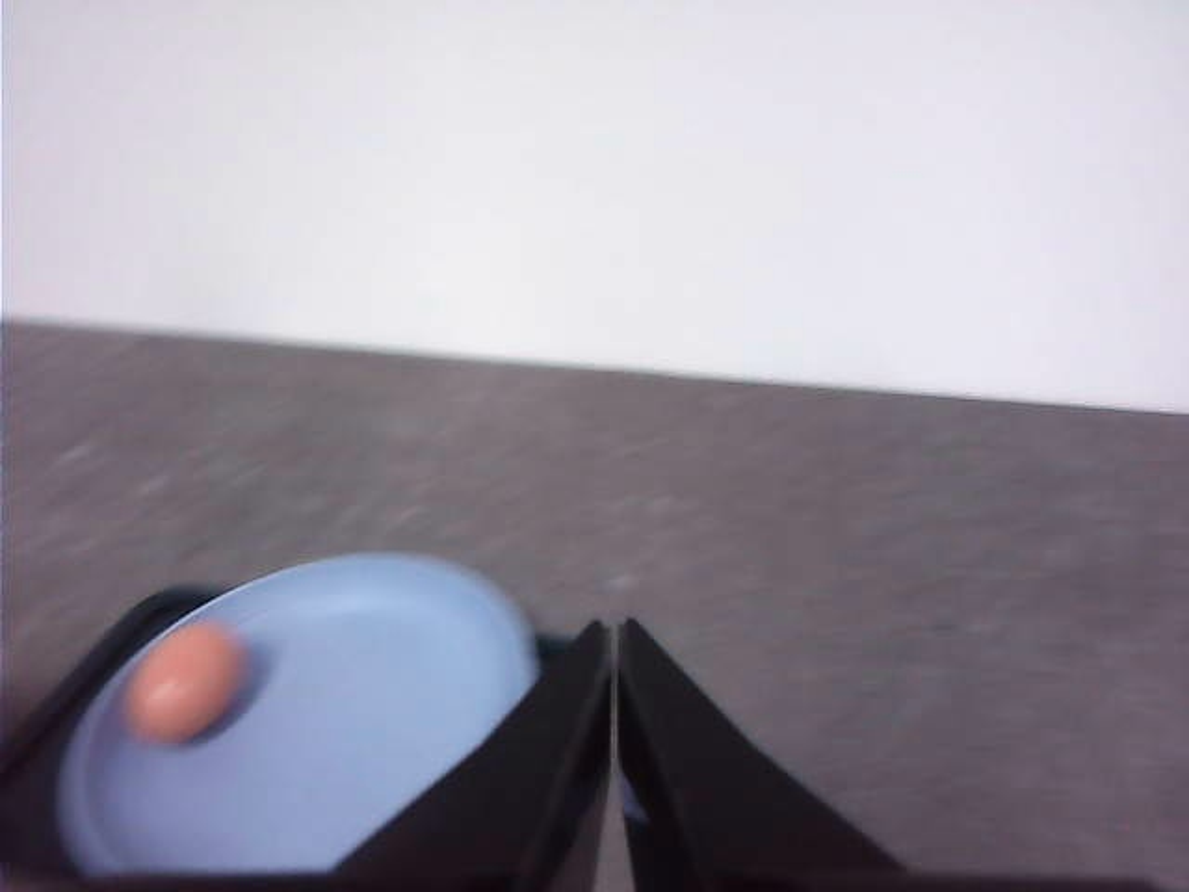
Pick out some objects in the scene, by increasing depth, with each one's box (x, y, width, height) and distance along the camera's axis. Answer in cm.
orange ball: [124, 623, 123, 120], 38.9 cm
light blue plate: [58, 554, 479, 321], 43.6 cm

